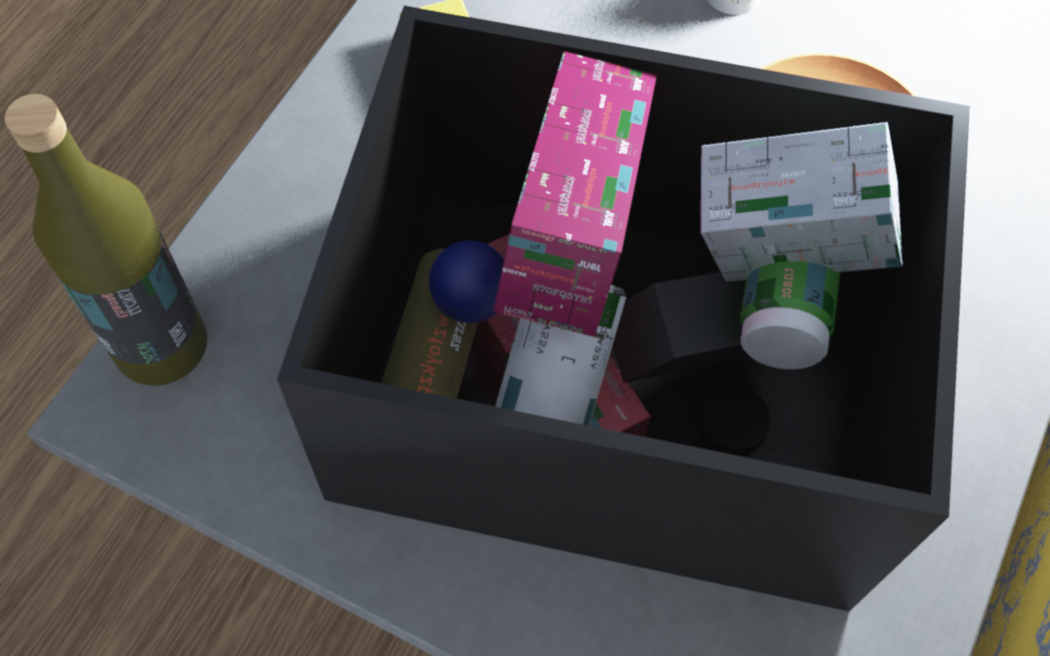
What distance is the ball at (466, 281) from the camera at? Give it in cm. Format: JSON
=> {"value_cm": 80.0}
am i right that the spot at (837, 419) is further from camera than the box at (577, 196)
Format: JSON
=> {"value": true}
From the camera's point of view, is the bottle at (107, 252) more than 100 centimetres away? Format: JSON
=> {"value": false}
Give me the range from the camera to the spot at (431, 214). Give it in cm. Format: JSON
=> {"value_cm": 102.9}
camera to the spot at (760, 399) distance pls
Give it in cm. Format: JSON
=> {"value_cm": 93.4}
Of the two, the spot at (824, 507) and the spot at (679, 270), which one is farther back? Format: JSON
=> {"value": "spot at (679, 270)"}
